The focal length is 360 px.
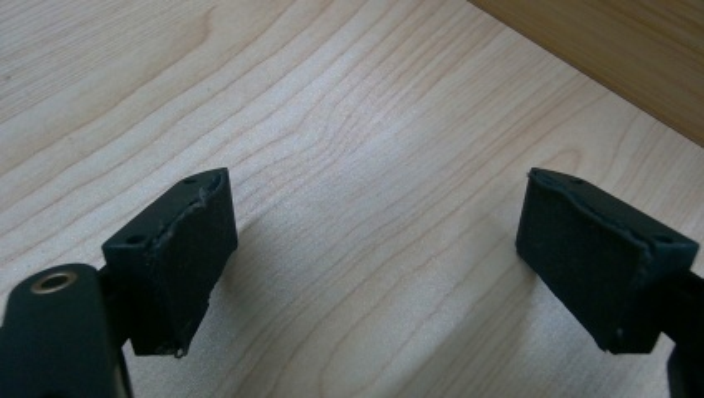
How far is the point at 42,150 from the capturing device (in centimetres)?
11.1

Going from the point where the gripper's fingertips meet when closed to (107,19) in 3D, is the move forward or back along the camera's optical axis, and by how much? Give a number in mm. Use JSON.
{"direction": "forward", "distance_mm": 23}

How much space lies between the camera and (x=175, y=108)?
4.64 inches

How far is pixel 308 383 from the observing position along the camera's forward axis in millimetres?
86

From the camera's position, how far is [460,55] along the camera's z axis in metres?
0.128

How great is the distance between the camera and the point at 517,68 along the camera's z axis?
125 millimetres

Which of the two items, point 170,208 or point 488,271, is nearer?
point 170,208

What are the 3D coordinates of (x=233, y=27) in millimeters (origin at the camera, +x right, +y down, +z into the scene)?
(-44, -64, 133)

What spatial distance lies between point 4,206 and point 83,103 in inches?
1.53

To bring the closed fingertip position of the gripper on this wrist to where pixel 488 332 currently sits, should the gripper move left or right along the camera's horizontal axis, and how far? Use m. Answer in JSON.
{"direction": "right", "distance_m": 0.025}

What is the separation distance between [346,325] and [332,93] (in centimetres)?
7.4

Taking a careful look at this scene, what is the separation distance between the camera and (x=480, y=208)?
0.342ft

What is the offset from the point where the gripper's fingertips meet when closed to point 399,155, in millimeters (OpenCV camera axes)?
(5, -16, 0)

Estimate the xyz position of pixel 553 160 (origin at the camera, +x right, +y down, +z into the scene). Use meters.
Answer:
(0.062, -0.012, 0.111)

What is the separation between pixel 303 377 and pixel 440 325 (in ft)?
0.119

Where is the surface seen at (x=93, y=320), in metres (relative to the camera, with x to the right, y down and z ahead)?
(-0.038, 0.018, 0.052)

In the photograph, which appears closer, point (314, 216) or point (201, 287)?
point (201, 287)

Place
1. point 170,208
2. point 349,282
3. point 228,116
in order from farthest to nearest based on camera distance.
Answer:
point 228,116, point 349,282, point 170,208

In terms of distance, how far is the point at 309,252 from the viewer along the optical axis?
0.325 feet

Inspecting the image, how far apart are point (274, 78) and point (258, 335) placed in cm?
8.2

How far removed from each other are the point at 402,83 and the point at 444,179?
38 millimetres

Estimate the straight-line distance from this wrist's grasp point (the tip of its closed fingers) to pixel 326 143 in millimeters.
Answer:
26

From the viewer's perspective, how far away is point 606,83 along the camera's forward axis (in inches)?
4.76

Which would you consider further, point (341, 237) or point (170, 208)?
point (341, 237)

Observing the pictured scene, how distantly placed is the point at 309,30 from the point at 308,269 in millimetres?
88

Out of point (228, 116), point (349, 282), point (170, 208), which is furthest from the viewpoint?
point (228, 116)

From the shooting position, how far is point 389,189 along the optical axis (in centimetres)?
10.6
